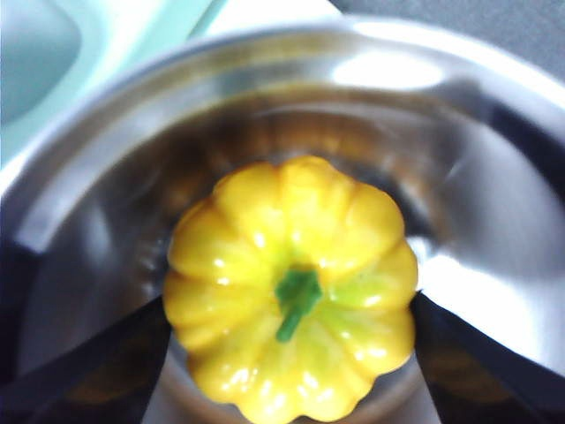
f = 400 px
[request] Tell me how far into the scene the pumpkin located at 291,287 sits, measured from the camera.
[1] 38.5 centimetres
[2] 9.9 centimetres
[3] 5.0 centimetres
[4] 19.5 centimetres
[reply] [2] 9.9 centimetres
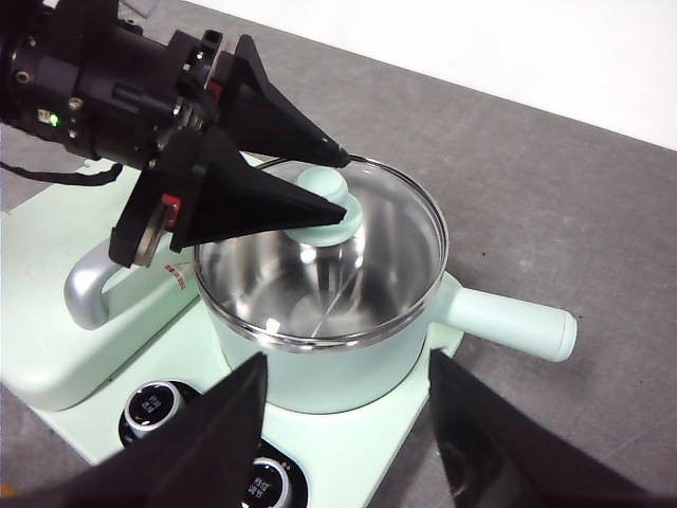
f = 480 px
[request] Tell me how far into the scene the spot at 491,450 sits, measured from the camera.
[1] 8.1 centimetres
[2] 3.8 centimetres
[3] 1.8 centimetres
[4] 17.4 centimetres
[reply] [1] 8.1 centimetres
